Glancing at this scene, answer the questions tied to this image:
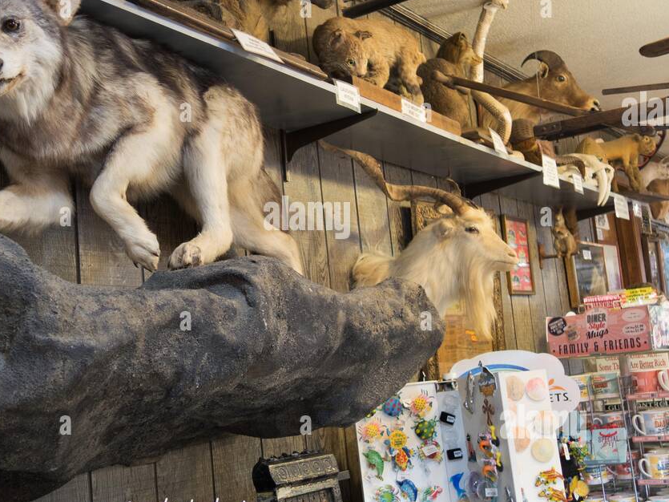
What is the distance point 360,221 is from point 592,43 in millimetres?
2180

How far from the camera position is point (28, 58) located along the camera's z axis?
165 centimetres

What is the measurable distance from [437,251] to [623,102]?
2.97 meters

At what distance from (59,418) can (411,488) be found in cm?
142

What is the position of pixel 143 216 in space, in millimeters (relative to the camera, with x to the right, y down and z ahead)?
(-524, -93, 2242)

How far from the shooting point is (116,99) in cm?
187

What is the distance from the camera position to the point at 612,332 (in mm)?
3598

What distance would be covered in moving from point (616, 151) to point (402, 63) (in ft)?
9.14

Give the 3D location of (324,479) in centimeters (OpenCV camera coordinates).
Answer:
(-3, 61, 220)

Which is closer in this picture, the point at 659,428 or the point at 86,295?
the point at 86,295

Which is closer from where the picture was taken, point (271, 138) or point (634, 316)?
point (271, 138)

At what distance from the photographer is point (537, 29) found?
4.33 meters

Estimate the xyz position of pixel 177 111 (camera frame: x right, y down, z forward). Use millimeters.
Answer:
(-392, -346, 2037)

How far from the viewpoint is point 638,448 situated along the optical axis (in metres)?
3.36

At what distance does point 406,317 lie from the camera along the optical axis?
2.29 metres

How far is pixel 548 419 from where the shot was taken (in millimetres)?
2633

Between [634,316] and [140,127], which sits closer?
[140,127]

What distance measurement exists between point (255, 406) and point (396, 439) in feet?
2.33

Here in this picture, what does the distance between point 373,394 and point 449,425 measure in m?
0.48

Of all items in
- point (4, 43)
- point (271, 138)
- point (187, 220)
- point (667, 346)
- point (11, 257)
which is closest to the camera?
point (11, 257)

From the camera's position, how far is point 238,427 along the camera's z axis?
2242 mm

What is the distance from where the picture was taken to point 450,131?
10.7 ft

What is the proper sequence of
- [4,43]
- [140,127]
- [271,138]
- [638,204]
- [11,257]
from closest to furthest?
[11,257] < [4,43] < [140,127] < [271,138] < [638,204]
